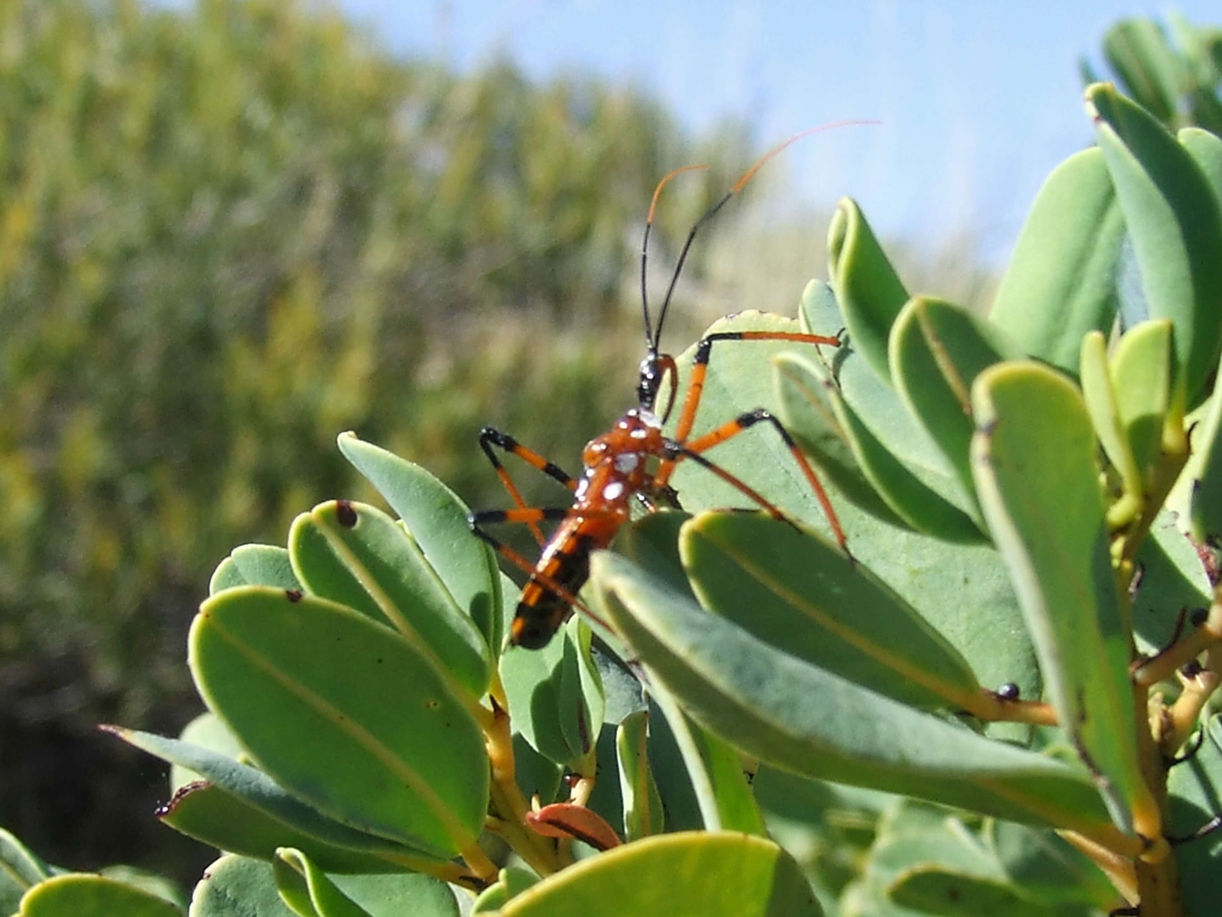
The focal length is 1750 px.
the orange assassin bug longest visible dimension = 4 cm
